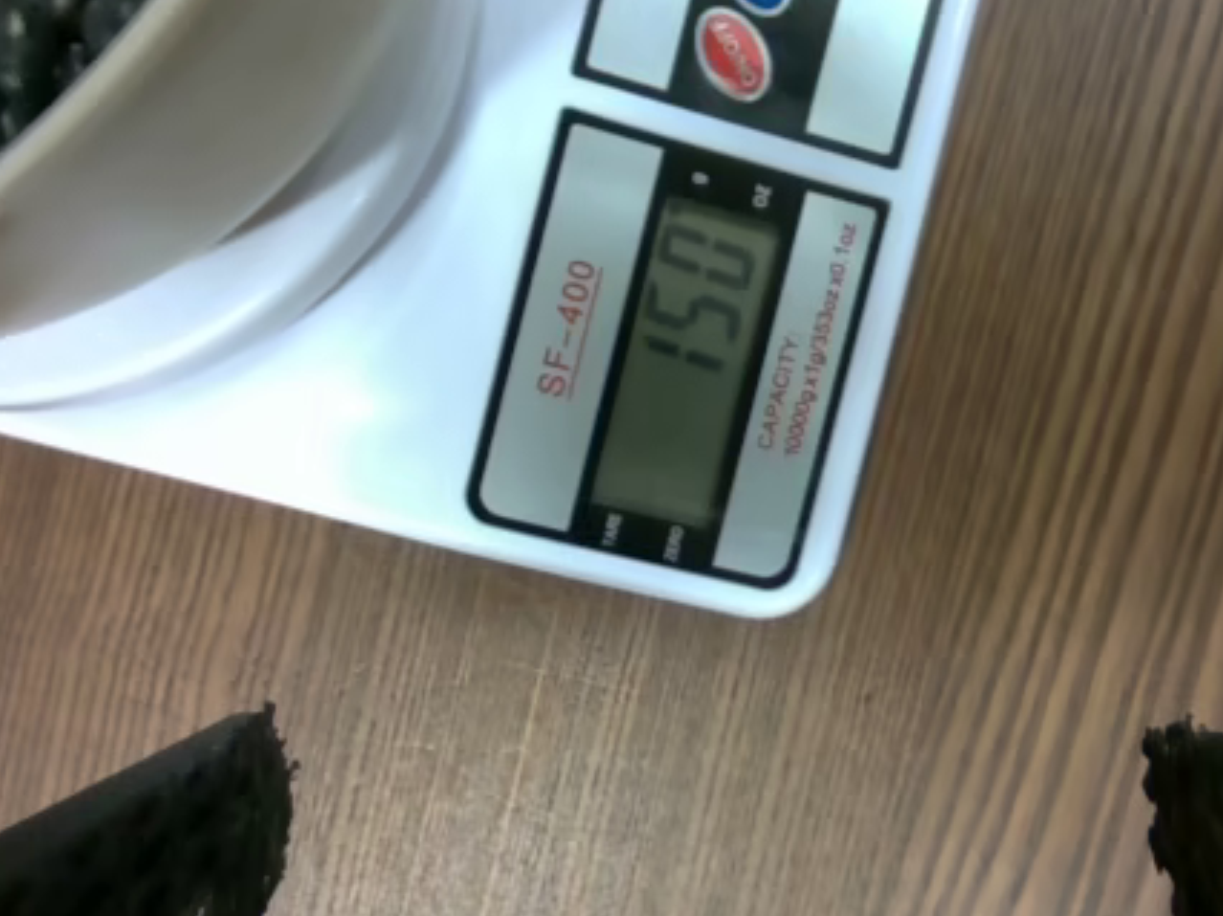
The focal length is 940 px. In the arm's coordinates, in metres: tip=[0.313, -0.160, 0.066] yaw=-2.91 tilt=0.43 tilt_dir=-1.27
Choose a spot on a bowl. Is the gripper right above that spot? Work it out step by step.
Bowl: at (202, 110)
Where the gripper would land: (749, 633)
Error right in the picture ≈ -0.045 m
Error up in the picture ≈ 0.062 m
Picture right, in the arm's axes = (cos(yaw), sin(yaw)) = (cos(-2.91), sin(-2.91)) = (-0.973, -0.230)
Picture up, in the arm's axes = (-sin(yaw), cos(yaw)) = (0.230, -0.973)
Move = error right × picture right + error up × picture up = -0.045 × (-0.973, -0.230) + 0.062 × (0.230, -0.973) = (0.058, -0.050) m
New position = tip + move = (0.313, -0.160) + (0.058, -0.050) = (0.371, -0.210) m
Distance to move = √(0.058² + (-0.050)²) = 0.077 m
Lined up (within 0.02 m)? 0.077 ≥ 0.02, so no
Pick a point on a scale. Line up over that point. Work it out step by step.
Scale: at (521, 354)
Where the gripper would land: (749, 633)
Error right in the picture ≈ -0.037 m
Error up in the picture ≈ 0.046 m
Picture right, in the arm's axes = (cos(yaw), sin(yaw)) = (cos(-2.91), sin(-2.91)) = (-0.973, -0.230)
Picture up, in the arm's axes = (-sin(yaw), cos(yaw)) = (0.230, -0.973)
Move = error right × picture right + error up × picture up = -0.037 × (-0.973, -0.230) + 0.046 × (0.230, -0.973) = (0.047, -0.036) m
New position = tip + move = (0.313, -0.160) + (0.047, -0.036) = (0.360, -0.196) m
Distance to move = √(0.047² + (-0.036)²) = 0.059 m
Lined up to begin with (within 0.02 m)? 0.059 ≥ 0.02, so no
